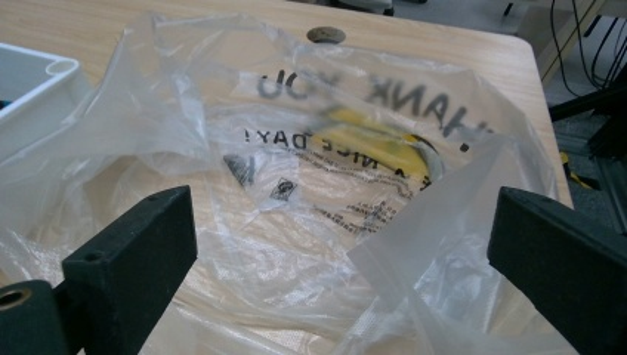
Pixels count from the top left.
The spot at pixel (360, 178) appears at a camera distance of 24.7 cm.
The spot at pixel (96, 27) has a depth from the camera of 40.8 cm.
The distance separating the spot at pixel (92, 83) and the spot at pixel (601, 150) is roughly 146.4 cm.
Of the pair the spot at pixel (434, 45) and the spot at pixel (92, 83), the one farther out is the spot at pixel (434, 45).
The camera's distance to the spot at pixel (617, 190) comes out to 103.5 cm.
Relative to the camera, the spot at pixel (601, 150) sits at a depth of 111.5 cm.
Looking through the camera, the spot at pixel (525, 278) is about 8.2 cm away.
